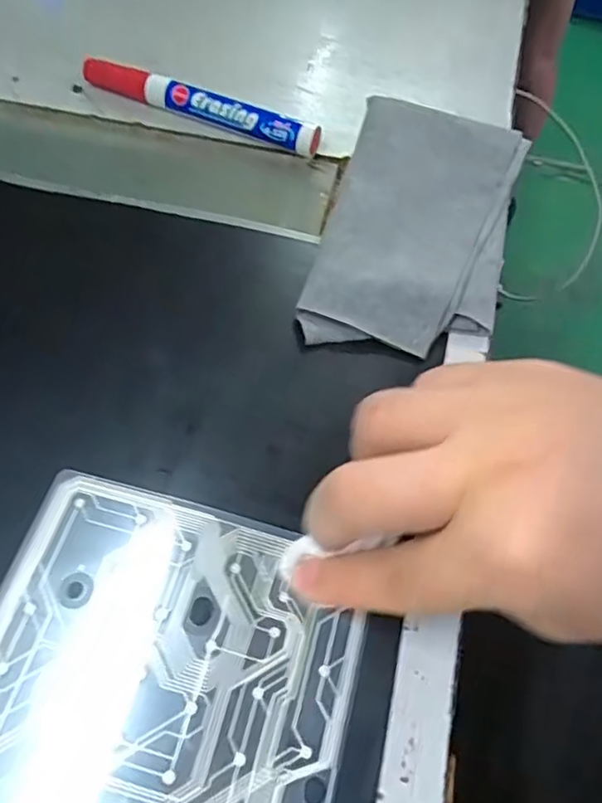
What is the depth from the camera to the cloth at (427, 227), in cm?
27.8
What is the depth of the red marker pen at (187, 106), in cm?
32.3
